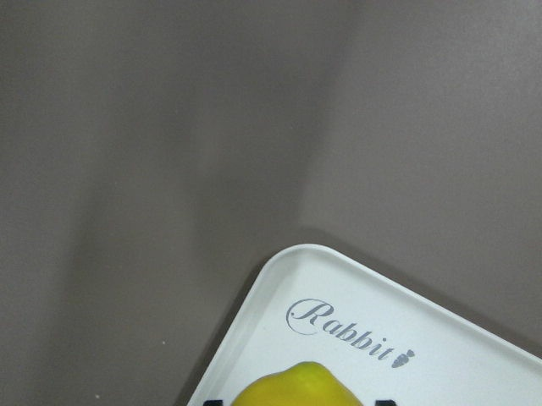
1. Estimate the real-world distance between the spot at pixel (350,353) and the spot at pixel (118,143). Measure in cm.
20.9 centimetres
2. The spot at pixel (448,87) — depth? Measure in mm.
249 millimetres
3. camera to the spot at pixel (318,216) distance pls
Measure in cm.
26.0 centimetres
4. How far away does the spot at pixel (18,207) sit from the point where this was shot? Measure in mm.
269 millimetres
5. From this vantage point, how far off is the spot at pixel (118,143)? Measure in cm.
26.2 centimetres
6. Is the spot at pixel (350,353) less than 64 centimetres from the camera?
yes
